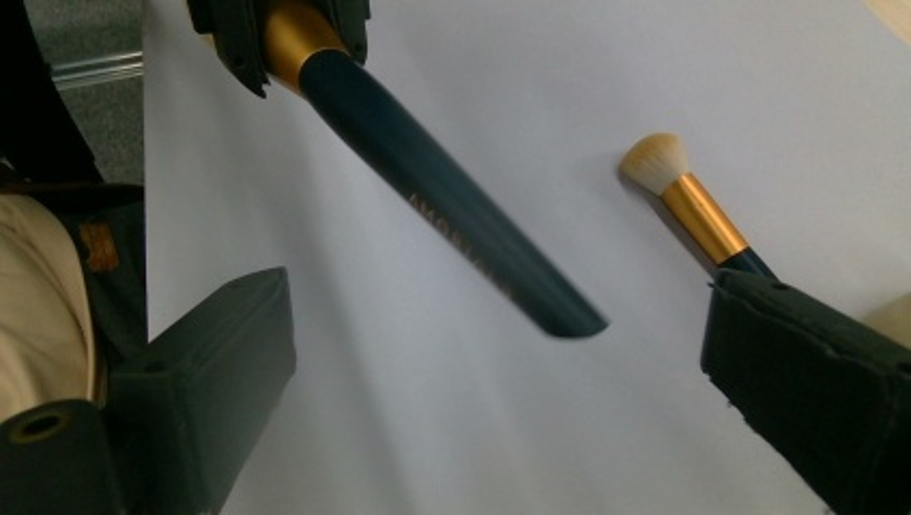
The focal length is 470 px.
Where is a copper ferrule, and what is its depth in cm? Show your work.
Position in the image: (701, 215)
Edge pixels: (673, 182), (732, 253)
Size in the image = √((732 - 673)² + (253 - 182)²) = 92 px
Physical size ≈ 4.4 cm
Depth = focal length × physical size / size in the image = 470 × 4.4 / 92 = 22.5 cm
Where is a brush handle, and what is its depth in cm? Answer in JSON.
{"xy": [355, 106], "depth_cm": 11.1}
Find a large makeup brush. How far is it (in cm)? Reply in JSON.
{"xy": [654, 166], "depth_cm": 23.7}
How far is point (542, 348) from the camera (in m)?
0.210
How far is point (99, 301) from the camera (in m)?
0.297
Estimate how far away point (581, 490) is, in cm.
18.5
